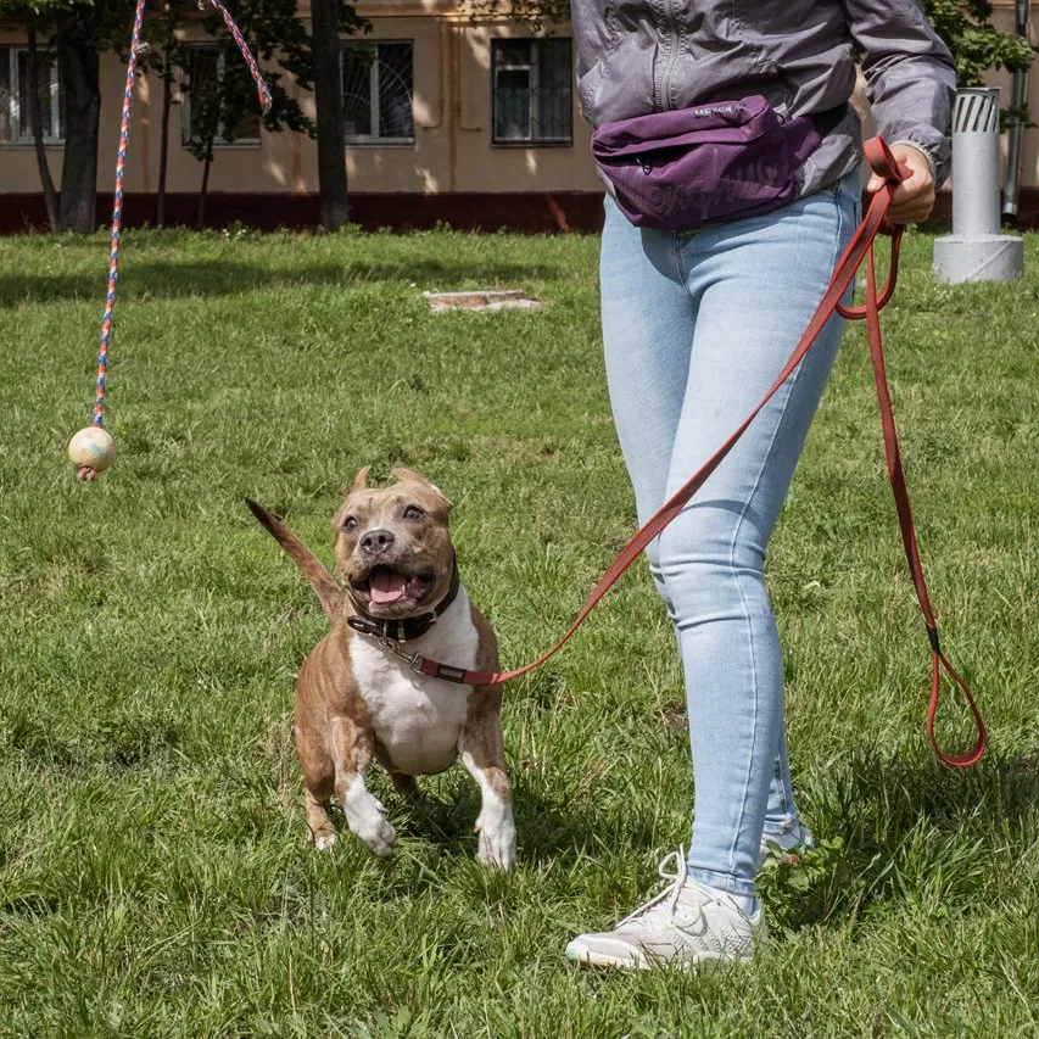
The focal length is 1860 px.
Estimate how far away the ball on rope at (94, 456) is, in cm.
507.8
